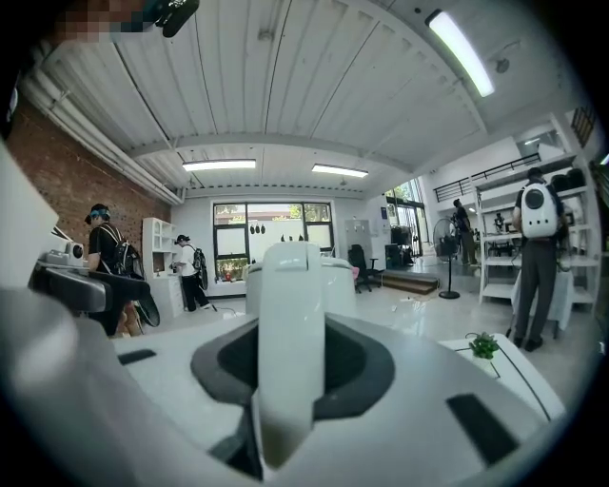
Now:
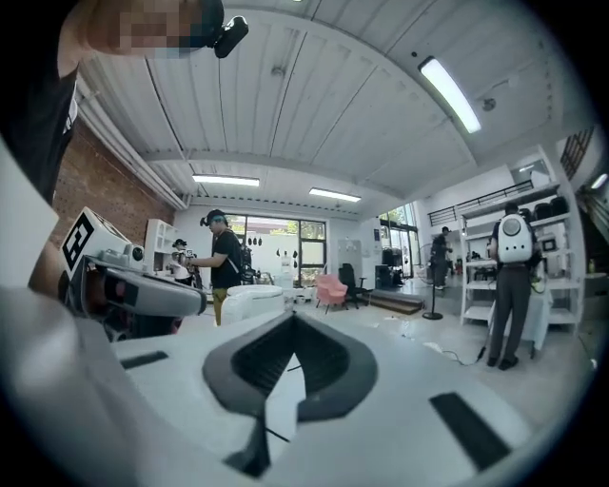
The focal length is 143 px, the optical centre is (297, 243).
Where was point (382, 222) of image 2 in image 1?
[388, 199]
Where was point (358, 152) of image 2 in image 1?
[362, 121]
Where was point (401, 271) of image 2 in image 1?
[410, 250]
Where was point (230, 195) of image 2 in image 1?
[227, 183]
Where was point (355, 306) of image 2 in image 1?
[367, 289]
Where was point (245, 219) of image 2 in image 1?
[245, 207]
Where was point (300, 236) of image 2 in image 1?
[304, 220]
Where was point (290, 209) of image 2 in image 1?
[292, 192]
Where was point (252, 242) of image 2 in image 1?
[255, 230]
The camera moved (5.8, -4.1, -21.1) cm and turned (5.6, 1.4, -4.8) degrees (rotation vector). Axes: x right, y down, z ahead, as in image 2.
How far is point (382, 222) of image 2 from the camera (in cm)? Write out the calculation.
In image 1: (388, 199)
Lens distortion: too large to triangulate
Depth by eye ≈ 487.6 cm
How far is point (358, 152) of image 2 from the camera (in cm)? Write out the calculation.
In image 1: (362, 121)
Lens distortion: too large to triangulate
Depth by eye ≈ 201.5 cm
